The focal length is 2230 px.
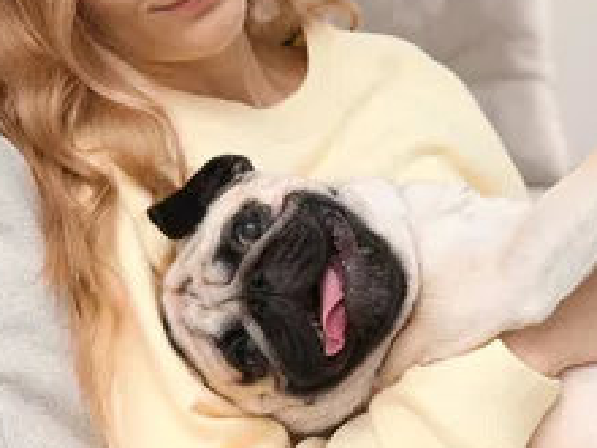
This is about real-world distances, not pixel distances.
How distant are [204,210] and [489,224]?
0.25 m

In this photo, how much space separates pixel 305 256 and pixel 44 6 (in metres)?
0.34

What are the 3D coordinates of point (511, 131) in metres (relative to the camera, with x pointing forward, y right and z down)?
(4.39, 0.42, -0.18)

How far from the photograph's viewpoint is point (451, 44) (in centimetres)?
446

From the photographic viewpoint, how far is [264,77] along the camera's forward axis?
6.77 ft

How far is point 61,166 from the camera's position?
177 centimetres

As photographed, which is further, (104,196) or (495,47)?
(495,47)

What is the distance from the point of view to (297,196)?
5.49 ft

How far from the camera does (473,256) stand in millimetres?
1755

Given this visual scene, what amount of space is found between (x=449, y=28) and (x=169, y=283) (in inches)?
111

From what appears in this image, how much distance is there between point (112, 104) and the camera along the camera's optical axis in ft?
6.05

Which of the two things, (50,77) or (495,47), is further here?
(495,47)

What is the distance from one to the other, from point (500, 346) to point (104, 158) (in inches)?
14.2

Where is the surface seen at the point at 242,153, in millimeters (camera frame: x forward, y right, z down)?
(1900, -47, -60)

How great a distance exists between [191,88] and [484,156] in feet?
0.92

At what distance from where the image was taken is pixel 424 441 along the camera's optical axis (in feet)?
5.41

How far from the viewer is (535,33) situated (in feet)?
14.8

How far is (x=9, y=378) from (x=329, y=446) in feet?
0.81

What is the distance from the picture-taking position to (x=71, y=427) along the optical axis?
66.5 inches

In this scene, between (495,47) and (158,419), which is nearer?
(158,419)

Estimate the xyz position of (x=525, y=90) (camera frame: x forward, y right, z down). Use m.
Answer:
(4.45, 0.45, -0.27)
